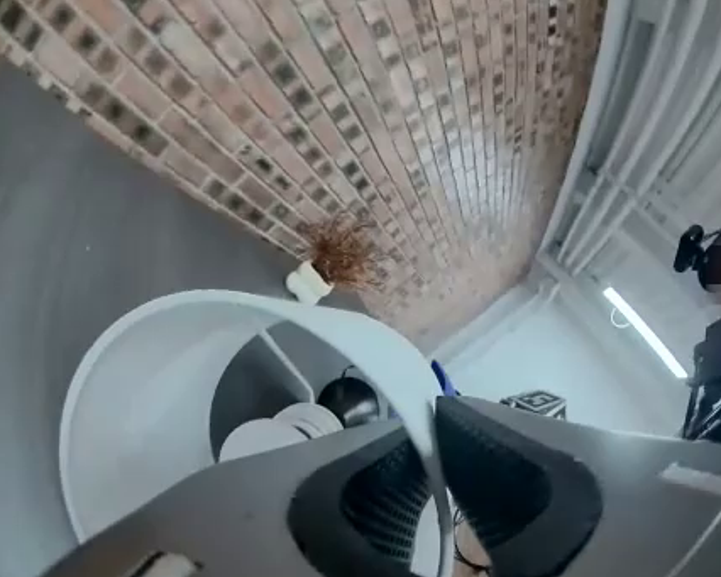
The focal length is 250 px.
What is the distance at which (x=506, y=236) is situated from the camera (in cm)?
173.2

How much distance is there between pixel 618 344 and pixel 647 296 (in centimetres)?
67.5

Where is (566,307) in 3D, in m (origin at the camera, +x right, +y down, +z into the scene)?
(2.807, 0.310, 2.819)

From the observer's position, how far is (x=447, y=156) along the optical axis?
2.825 feet

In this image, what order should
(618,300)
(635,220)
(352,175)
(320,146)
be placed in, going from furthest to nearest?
(618,300)
(635,220)
(352,175)
(320,146)

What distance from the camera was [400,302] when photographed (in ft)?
5.568

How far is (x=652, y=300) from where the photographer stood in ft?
5.433

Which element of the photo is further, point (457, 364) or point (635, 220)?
point (457, 364)

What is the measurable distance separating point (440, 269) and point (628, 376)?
3.326m

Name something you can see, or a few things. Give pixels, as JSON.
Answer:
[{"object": "open shade", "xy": [197, 393]}]

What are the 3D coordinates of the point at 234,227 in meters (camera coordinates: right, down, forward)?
(-0.297, -0.136, 0.583)

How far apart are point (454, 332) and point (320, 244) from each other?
10.657ft

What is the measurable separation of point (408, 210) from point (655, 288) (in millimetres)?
2862

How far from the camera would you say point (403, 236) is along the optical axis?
114.4cm

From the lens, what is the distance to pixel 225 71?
416 mm

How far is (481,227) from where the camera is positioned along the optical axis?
56.42 inches

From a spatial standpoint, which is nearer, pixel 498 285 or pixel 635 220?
pixel 635 220

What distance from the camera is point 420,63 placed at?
536 mm
